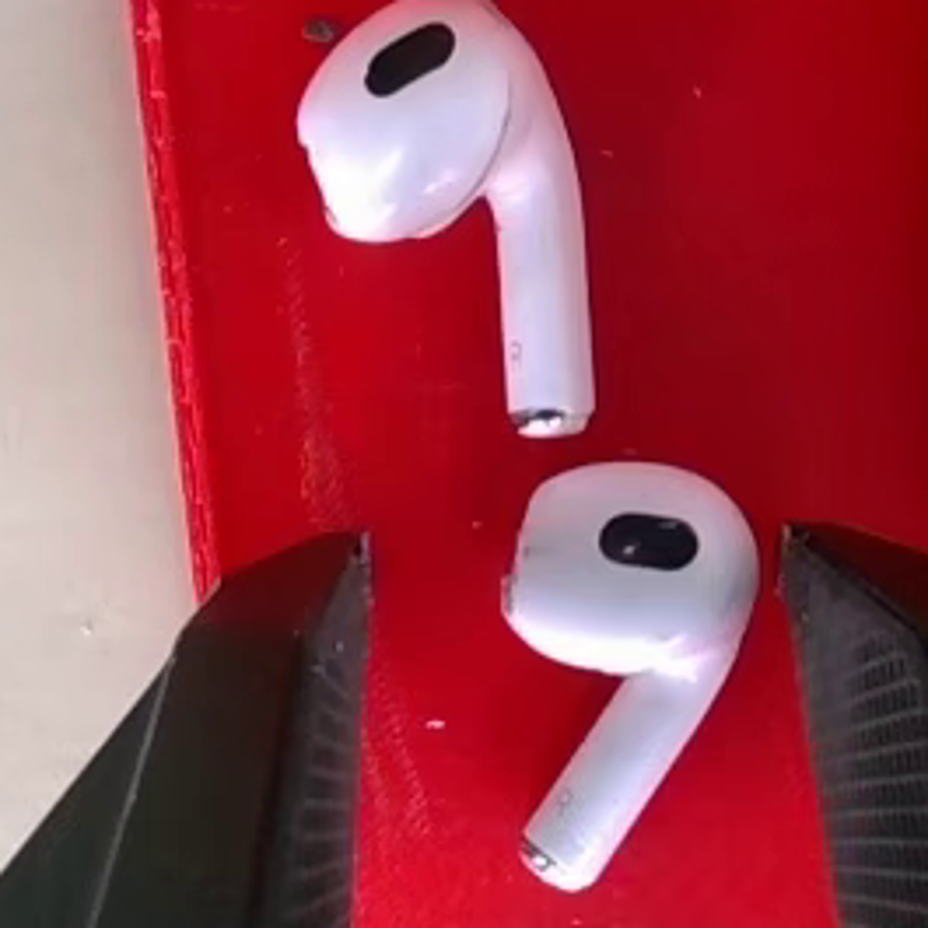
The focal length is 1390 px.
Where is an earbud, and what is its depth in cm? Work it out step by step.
Position in the image: (635, 576)
Edges: (549, 880), (664, 469)
Size in pixels = √((664 − 549)² + (880 − 469)²) = 427 px
Actual size ≈ 3.2 cm
Distance = focal length × actual size ÷ size in pixels = 1390 × 3.2 ÷ 427 = 10.4 cm
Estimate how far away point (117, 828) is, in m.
0.067
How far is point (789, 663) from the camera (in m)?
0.113
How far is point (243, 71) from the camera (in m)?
0.108
